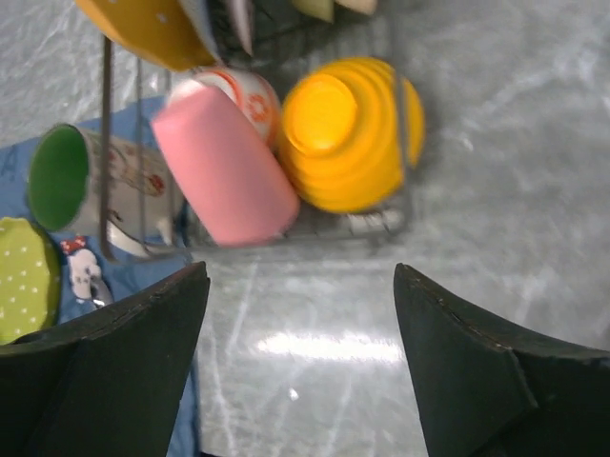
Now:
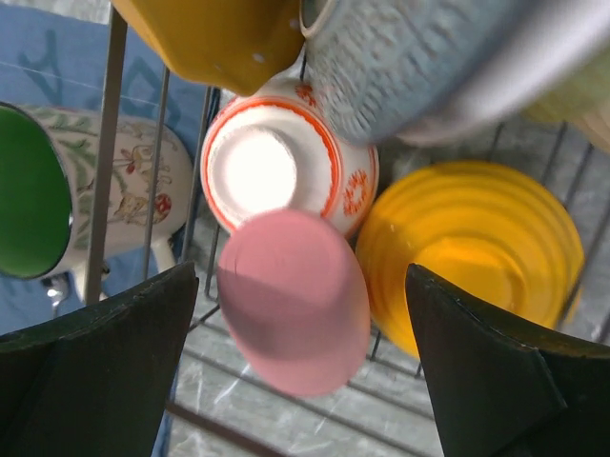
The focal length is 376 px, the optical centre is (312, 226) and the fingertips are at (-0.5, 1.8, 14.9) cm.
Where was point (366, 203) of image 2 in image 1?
[271, 118]
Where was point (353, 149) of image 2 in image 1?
[244, 77]
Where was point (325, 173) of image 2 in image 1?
[229, 94]
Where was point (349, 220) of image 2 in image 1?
[260, 126]
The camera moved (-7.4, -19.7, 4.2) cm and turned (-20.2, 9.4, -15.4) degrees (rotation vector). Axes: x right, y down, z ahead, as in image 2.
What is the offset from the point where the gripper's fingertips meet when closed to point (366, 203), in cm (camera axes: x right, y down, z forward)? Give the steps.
Match in image 1: (271, 118)
Lens distortion: small
With the camera's turn undone = (271, 118) rotated by (20.2, -9.4, 15.4) degrees = (251, -73)
Disparity in y = -73 - 203 = -276 px
Pixels from centre = -73 - 226 = -299 px
Depth = (focal length * move down - pixels from centre * move ahead) / disparity = (376 * (-19.7) - (-299) * 4.2) / (-276) = (-7407.2 - (-1255.8)) / (-276) = -6151.4 / (-276) = 22.3 cm
Right of the camera = (x - centre x) * depth / focal length = (366 - 312) * 22.3 / 376 = 3.2 cm
Down from the camera = (y - centre y) * depth / focal length = (203 - 226) * 22.3 / 376 = -1.4 cm
Offset = (right, down, depth) - fingertips = (3.2, -1.4, 22.3) - (-0.5, 1.8, 14.9) = (3.7, -3.2, 7.4) cm
Would the fingertips close on that exact spot? no
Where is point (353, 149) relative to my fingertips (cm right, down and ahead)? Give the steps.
Match in image 1: (244, 77)
Lens distortion: small
With the camera's turn undone = (244, 77) rotated by (20.2, -9.4, 15.4) degrees = (228, -149)
Disparity in y = -149 - 149 = -298 px
Pixels from centre = -149 - 226 = -375 px
Depth = (focal length * move down - pixels from centre * move ahead) / disparity = (376 * (-19.7) - (-375) * 4.2) / (-298) = (-7407.2 - (-1575)) / (-298) = -5832.2 / (-298) = 19.6 cm
Right of the camera = (x - centre x) * depth / focal length = (353 - 312) * 19.6 / 376 = 2.1 cm
Down from the camera = (y - centre y) * depth / focal length = (149 - 226) * 19.6 / 376 = -4.0 cm
Offset = (right, down, depth) - fingertips = (2.1, -4.0, 19.6) - (-0.5, 1.8, 14.9) = (2.6, -5.8, 4.7) cm
Would the fingertips close on that exact spot? no
